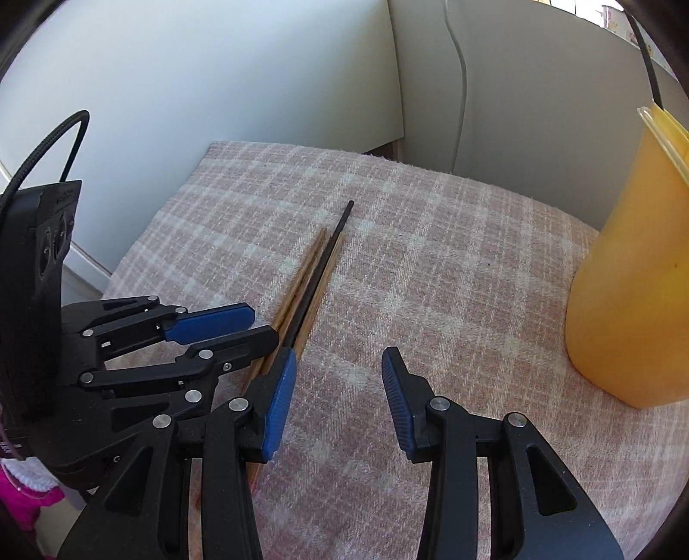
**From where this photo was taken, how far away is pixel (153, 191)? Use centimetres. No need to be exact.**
30

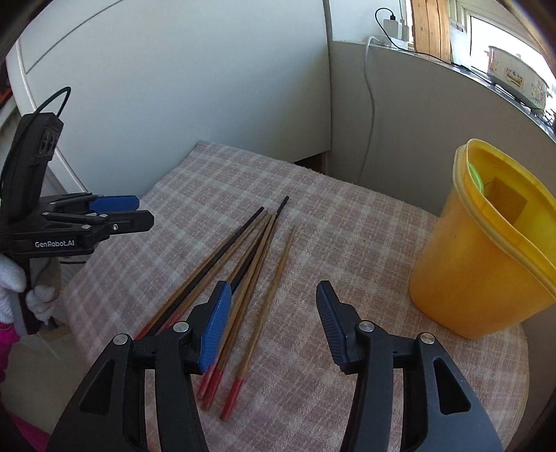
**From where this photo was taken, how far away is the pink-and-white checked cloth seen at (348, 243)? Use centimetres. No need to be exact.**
22

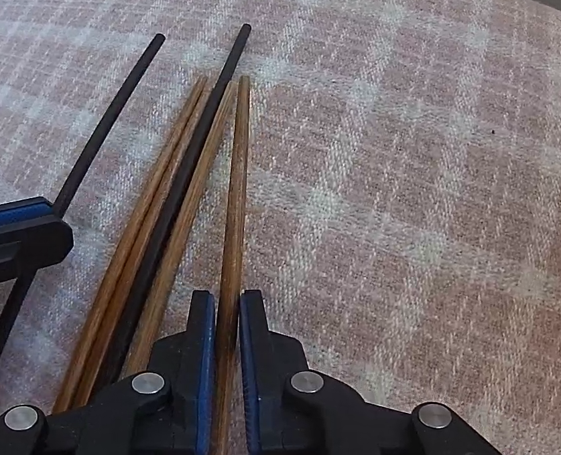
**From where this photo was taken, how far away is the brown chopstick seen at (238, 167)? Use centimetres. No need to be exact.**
15

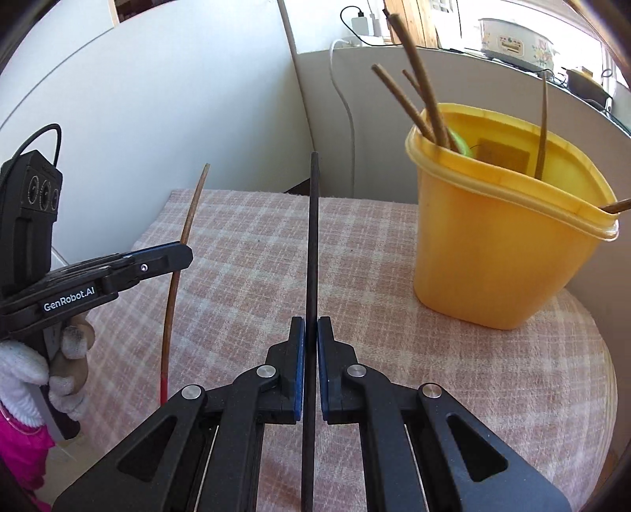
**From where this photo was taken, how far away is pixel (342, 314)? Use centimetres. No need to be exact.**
20

